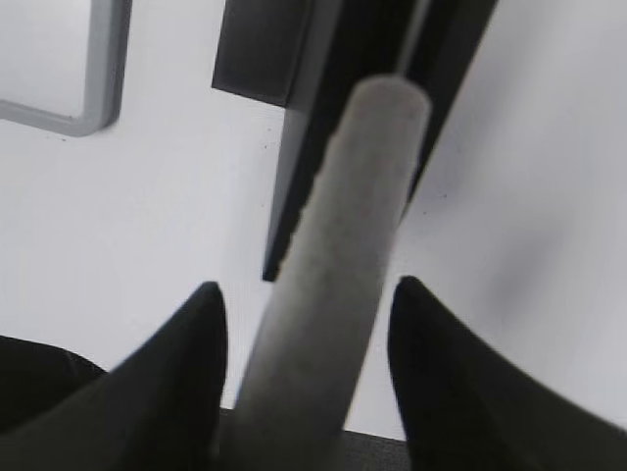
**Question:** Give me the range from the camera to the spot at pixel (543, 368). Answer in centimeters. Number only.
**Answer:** 27.0

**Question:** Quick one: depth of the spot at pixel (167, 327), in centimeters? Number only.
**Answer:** 9.5

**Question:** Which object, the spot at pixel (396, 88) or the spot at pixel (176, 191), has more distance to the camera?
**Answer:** spot at pixel (176, 191)

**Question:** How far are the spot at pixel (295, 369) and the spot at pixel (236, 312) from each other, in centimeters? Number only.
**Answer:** 17.6

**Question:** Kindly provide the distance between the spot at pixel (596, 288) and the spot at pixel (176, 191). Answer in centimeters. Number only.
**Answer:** 20.8

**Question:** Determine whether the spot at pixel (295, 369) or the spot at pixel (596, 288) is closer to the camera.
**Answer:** spot at pixel (295, 369)

